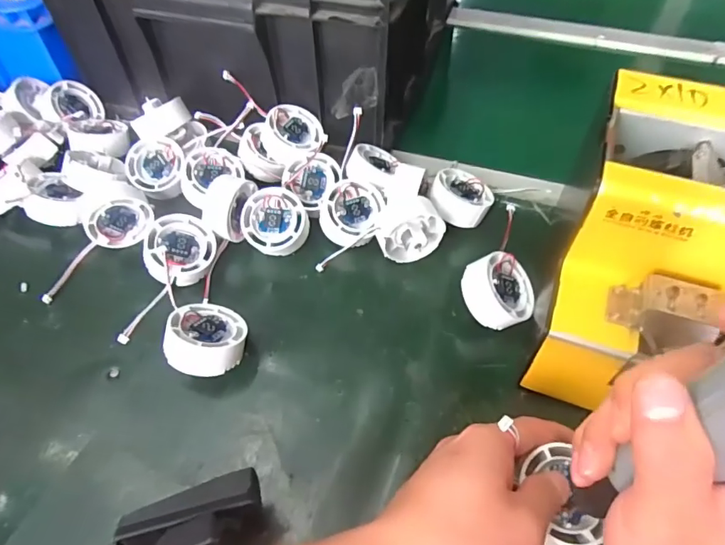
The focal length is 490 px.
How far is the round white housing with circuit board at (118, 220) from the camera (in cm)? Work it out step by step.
Edge pixels: (82, 222), (153, 222)
Physical span ≈ 6.2 cm
Span in the image = 153 - 82 = 71 px
Distance = focal length * physical span / span in the image = 490 * 6.2 / 71 = 42.8 cm
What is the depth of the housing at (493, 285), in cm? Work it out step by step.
Edge pixels: (480, 258), (514, 325)
Physical span ≈ 5.6 cm
Span in the image = sqrt((514 - 480)^2 + (325 - 258)^2) = 75 px
Distance = focal length * physical span / span in the image = 490 * 5.6 / 75 = 36.6 cm
